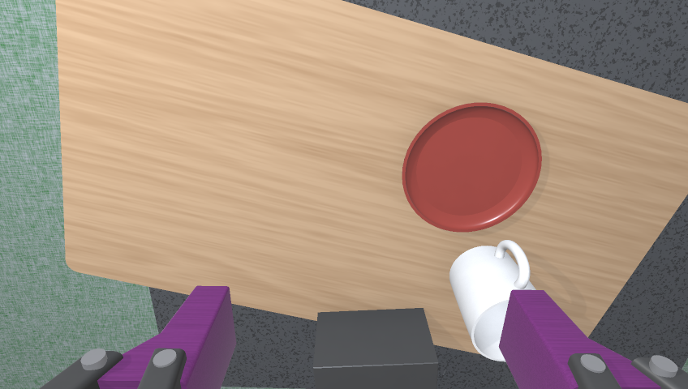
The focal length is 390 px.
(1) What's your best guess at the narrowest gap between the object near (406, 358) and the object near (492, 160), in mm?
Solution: 117 millimeters
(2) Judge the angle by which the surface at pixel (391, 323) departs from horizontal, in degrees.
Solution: 90°
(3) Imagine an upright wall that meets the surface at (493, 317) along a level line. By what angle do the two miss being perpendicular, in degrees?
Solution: 89°
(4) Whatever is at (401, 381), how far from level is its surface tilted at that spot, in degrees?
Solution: 0°
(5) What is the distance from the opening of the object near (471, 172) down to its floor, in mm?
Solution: 9 millimeters
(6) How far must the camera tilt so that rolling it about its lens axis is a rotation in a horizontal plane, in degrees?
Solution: 24°
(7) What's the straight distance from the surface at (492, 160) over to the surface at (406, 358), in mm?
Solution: 228 millimeters
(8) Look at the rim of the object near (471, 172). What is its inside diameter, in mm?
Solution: 135 millimeters
